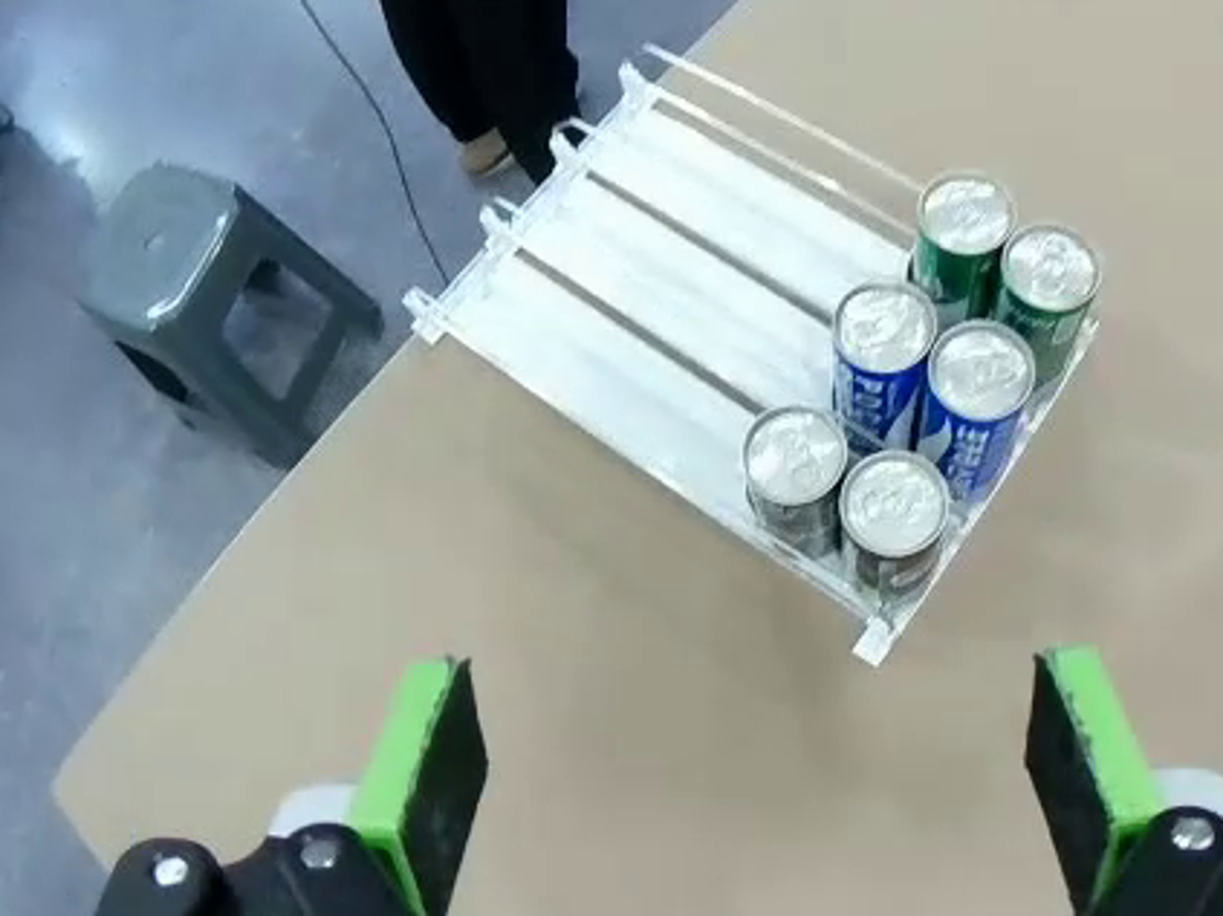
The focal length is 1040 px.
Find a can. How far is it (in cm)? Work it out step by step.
Location: (886, 327)
Edges: (834, 368), (923, 368)
Span in pixels = 923 − 834 = 89 px
Real span ≈ 4.4 cm
Distance from the camera = focal length × real span / span in pixels = 1040 × 4.4 / 89 = 51.4 cm
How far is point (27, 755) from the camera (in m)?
1.401
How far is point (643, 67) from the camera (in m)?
1.948
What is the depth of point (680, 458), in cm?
63.2
